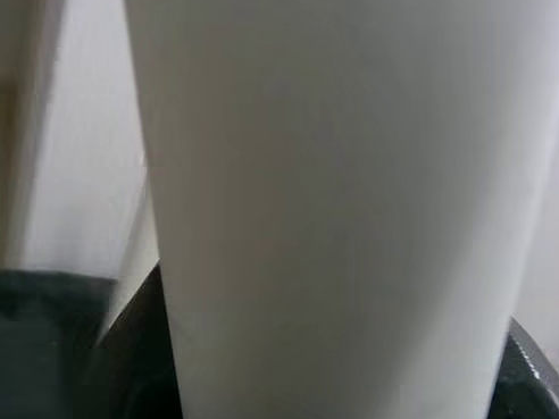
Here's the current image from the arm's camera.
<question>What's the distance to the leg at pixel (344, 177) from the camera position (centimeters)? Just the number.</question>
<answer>4.9</answer>
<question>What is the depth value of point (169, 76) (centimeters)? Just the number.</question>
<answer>5.3</answer>
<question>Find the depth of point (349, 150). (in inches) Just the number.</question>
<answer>1.9</answer>
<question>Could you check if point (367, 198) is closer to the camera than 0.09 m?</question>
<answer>yes</answer>
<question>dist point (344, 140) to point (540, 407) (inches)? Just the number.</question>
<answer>1.7</answer>
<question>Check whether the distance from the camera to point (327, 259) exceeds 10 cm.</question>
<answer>no</answer>
